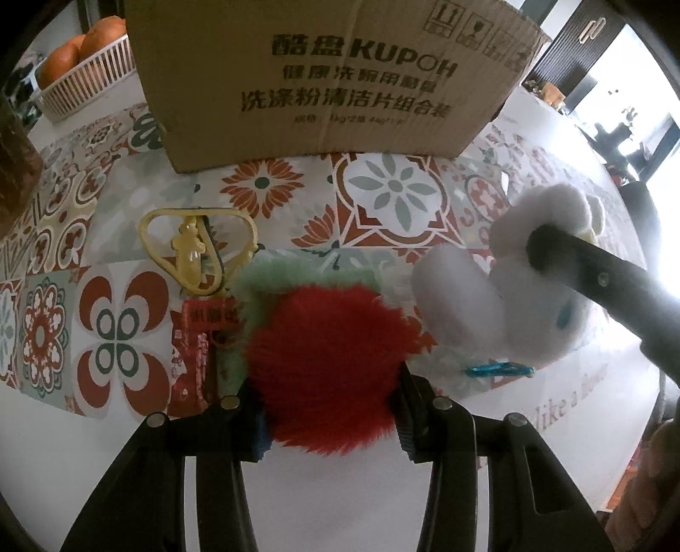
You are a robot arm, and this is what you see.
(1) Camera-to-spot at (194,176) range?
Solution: ~0.149 m
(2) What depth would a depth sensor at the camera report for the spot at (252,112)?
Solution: ~0.116 m
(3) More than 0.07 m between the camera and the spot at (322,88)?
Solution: yes
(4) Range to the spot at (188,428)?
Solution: ~0.066 m
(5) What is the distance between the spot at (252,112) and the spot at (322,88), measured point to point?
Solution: ~0.041 m
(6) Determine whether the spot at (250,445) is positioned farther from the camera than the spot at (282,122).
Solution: no
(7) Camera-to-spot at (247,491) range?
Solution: ~0.102 m
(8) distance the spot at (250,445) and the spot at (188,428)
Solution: ~0.022 m
